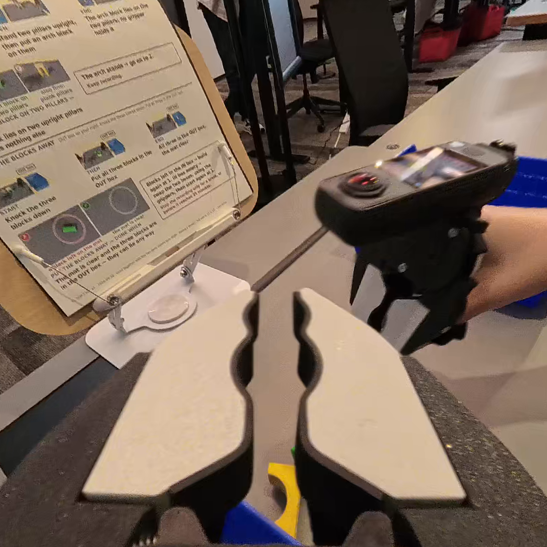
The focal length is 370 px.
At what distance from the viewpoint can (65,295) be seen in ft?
1.22

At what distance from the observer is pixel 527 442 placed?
1.097 ft

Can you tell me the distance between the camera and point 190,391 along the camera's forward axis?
81 mm

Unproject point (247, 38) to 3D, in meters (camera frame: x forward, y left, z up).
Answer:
(2.640, 0.171, 1.498)

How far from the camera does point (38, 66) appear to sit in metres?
0.38

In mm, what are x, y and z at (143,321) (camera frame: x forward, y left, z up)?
(560, 197, -76)

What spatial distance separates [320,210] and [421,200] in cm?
5.2

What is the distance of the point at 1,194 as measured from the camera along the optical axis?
34.7 centimetres

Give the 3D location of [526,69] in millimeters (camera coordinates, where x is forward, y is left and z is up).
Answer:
(1351, -859, 678)

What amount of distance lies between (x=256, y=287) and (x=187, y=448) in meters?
0.53

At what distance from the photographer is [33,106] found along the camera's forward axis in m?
0.37

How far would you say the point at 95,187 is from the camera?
39.9 centimetres

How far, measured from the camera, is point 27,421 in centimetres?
45.0

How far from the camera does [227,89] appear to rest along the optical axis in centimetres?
520.3
